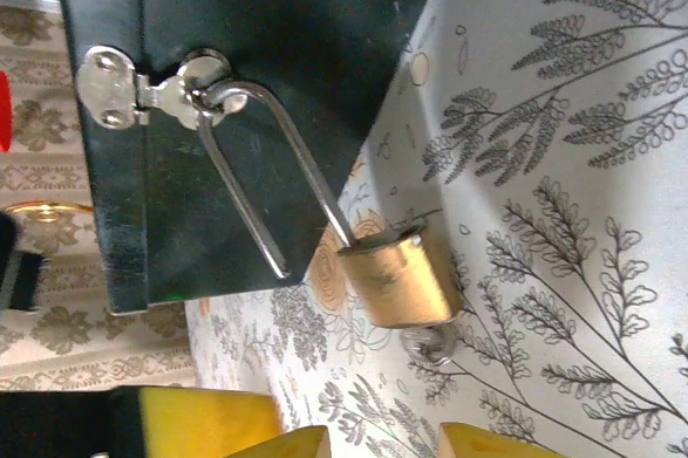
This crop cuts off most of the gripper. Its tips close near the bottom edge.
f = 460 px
Query: Horizontally speaking, is the key at (428, 341) right of the tool tip?
Result: Yep
Query: Where does the clasp at (129, 86) sit laterally compared with the fingertips? Answer in centimeters. Round it. Use a full sentence.
Result: The left/right gap between the gripper fingers and the clasp at (129, 86) measures 6 cm to the left.
Query: To aim at the padlock at (399, 279), where should the TCP go, across and up or down? Answer in centimeters. Round it. Use a full sentence.
Result: The lateral and vertical move bringing the gripper in line with the padlock at (399, 279) is 0 cm to the right and 2 cm up.
Query: How far forward is the key at (428, 341), measured from the fingertips along where the gripper points? Answer in centimeters. Round it. Use a full sentence.
Result: The remaining forward travel before the fingers are even with the key at (428, 341) is 5 cm.
Query: Does the hand have to go higher or lower in its camera image to point at the clasp at (129, 86)? Use a full sentence.
Result: To point straight at the clasp at (129, 86), the robot's hand shifts in its camera picture up.
Query: What forward advance puts the fingertips level with the clasp at (129, 86)? Answer in centimeters. Round it. Use a full sentence.
Result: The fingertips would come level with the clasp at (129, 86) after a forward move of 5 cm.
Query: Ignoring left-right and up-down, how far ahead of the fingers along the gripper's pointing direction is the padlock at (399, 279)? Answer in centimeters. Round it. Use a full sentence.
Result: The padlock at (399, 279) lies ahead of the gripper tips, along the gripper axis, by 4 cm.
